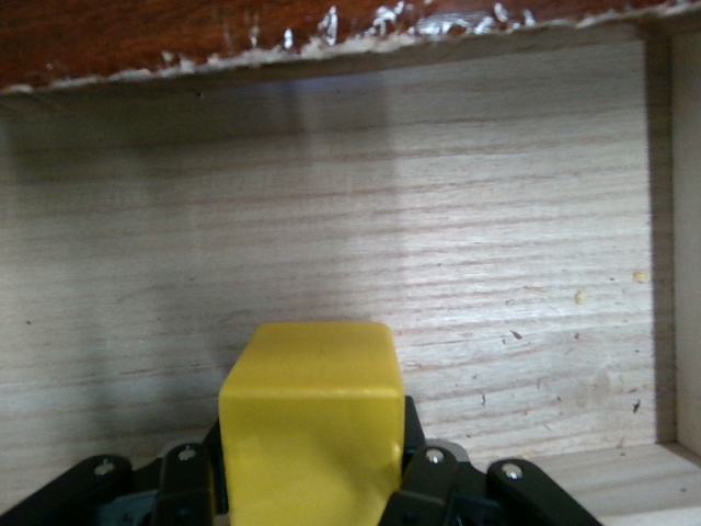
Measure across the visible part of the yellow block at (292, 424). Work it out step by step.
True size ≈ 4.8 cm
Edge pixels: (221, 424), (403, 424)
Size in pixels = 403 − 221 = 182 px
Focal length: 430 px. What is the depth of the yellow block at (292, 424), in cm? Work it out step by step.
Depth = focal length × true size / size in pixels = 430 × 4.8 / 182 = 11.3 cm
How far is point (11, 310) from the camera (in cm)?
16.6
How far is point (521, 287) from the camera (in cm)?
17.3
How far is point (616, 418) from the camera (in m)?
0.179
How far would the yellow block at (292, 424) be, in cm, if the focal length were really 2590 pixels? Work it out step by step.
Depth = focal length × true size / size in pixels = 2590 × 4.8 / 182 = 68.3 cm
